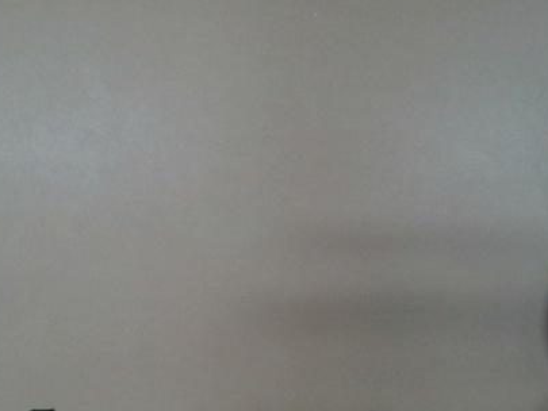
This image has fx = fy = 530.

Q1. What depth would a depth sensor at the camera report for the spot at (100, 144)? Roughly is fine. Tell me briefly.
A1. That's 600 mm.

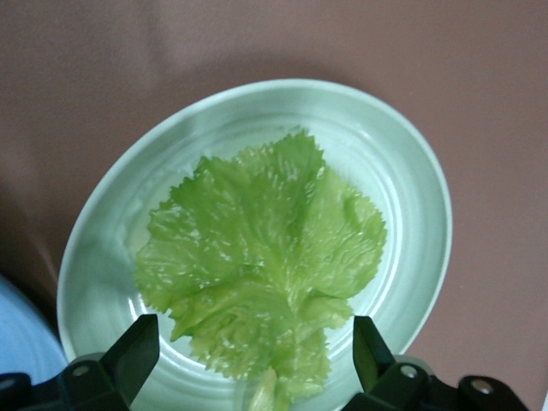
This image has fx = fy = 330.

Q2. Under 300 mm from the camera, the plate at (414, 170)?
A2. Yes.

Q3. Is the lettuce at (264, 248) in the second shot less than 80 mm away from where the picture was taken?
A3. No.

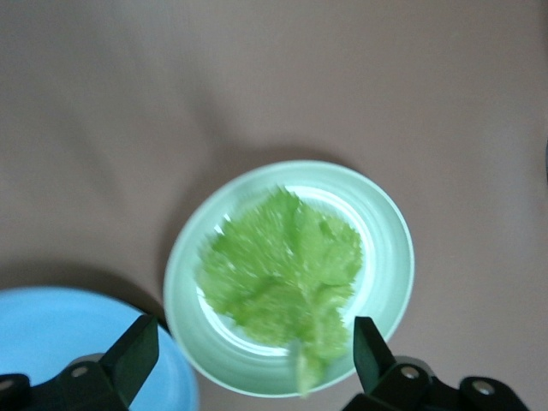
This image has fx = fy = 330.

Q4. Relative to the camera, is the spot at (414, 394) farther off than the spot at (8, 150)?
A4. No.

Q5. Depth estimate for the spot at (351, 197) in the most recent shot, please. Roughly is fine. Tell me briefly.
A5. 259 mm or so.

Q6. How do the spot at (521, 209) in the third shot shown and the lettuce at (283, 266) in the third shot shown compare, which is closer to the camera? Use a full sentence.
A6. Pretty sure it's the lettuce at (283, 266) in the third shot shown.

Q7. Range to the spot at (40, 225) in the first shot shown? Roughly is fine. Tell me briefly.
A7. About 600 mm from the camera.

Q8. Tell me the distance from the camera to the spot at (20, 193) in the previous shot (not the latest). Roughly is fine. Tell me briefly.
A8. Around 133 mm.

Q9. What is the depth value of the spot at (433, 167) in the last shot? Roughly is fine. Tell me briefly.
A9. Depth: 290 mm.

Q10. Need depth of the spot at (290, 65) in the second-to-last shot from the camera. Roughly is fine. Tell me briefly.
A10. Its depth is about 154 mm.

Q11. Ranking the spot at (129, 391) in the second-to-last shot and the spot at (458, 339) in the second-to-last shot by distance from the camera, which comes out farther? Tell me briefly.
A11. That's the spot at (458, 339) in the second-to-last shot.

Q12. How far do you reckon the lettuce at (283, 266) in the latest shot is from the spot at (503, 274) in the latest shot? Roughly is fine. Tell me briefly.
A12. They're about 245 mm apart.

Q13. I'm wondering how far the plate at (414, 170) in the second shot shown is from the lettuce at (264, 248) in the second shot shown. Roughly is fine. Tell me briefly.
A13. Just about 87 mm.

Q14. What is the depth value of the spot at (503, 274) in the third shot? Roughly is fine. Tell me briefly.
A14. About 340 mm.

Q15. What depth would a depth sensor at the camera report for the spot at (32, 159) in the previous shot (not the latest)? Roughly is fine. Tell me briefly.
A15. About 130 mm.

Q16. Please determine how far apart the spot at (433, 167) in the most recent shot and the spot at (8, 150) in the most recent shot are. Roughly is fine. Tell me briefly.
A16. Best guess: 321 mm.

